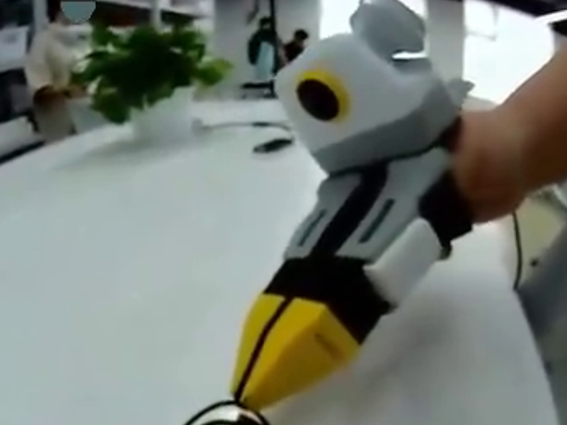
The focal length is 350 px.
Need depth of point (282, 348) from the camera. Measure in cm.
11.7
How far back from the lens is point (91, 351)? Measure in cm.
17.4
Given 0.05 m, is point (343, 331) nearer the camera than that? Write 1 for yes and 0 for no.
0
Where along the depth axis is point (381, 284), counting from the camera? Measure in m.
0.120
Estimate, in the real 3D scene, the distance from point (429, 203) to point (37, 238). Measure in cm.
38.4
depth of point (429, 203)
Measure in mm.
130
